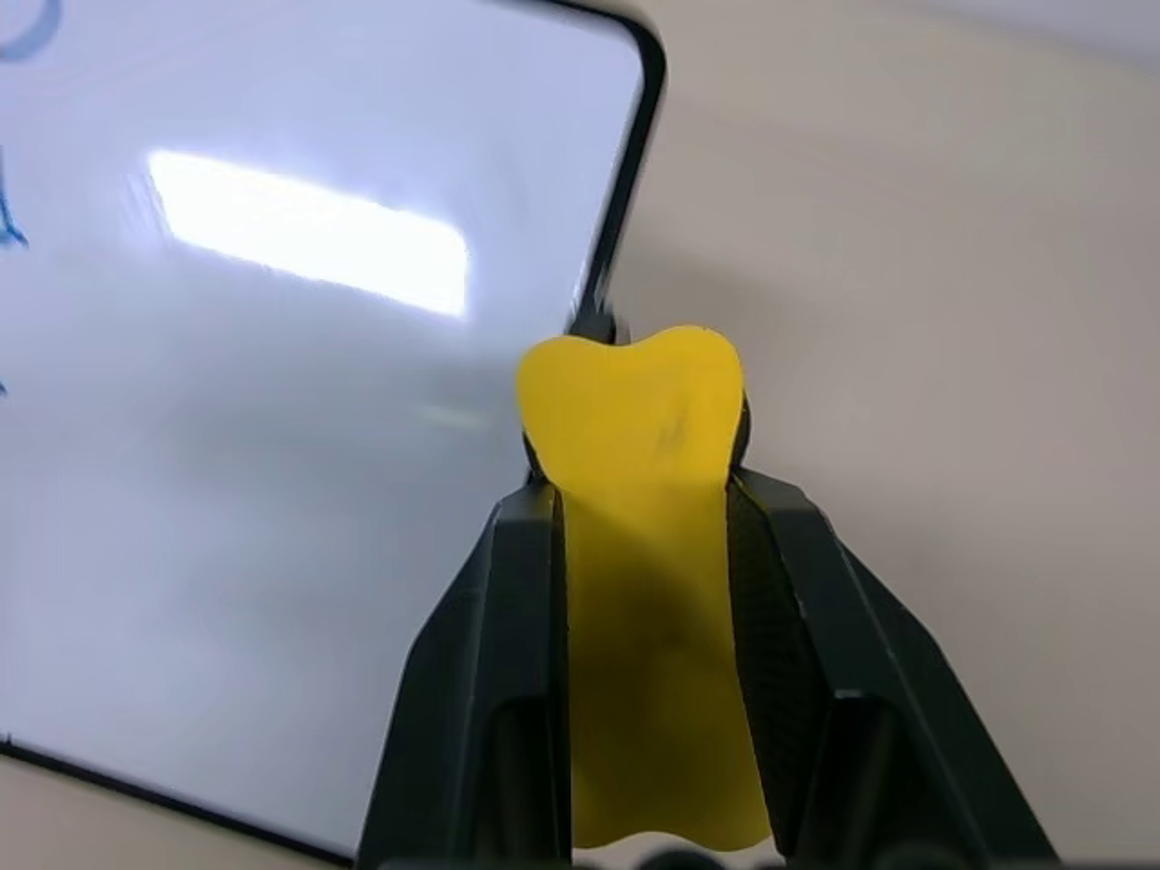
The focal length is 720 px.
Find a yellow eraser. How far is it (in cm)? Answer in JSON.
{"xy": [642, 580], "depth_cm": 9.4}
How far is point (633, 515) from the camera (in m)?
0.094
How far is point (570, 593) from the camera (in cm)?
9.4
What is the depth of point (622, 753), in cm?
9.1
